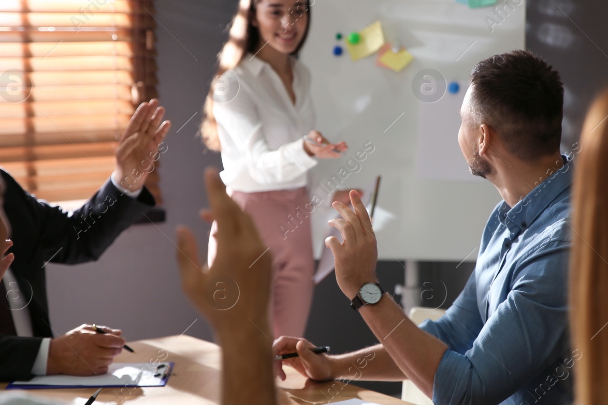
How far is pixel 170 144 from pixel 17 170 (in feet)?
2.19

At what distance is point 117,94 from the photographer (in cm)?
317

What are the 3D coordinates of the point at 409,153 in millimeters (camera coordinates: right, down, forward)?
(436, -200, 2938)

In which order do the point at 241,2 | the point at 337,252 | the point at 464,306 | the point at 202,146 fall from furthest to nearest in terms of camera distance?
the point at 202,146 → the point at 241,2 → the point at 464,306 → the point at 337,252

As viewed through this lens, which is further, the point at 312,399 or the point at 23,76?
the point at 23,76

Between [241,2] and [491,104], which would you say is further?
[241,2]

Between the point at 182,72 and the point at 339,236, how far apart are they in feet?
3.69

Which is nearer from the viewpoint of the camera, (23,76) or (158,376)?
(158,376)

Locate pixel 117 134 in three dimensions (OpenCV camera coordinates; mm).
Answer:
(-819, -301, 3182)

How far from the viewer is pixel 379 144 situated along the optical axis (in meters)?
2.97

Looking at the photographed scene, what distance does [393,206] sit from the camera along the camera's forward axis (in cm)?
298

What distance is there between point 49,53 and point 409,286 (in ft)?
5.91

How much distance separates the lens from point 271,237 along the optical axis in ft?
8.93

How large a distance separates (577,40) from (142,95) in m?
1.88

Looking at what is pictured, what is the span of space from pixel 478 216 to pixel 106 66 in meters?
1.71

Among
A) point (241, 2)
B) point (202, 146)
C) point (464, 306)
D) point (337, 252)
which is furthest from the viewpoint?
point (202, 146)

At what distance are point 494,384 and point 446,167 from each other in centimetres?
165

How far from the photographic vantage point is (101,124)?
315 cm

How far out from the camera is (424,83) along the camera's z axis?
9.48 feet

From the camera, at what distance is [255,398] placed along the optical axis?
26.4 inches

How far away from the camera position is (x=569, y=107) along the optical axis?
296 cm

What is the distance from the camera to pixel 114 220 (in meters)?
2.18

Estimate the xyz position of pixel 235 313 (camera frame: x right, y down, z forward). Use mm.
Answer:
(-62, 102, 662)
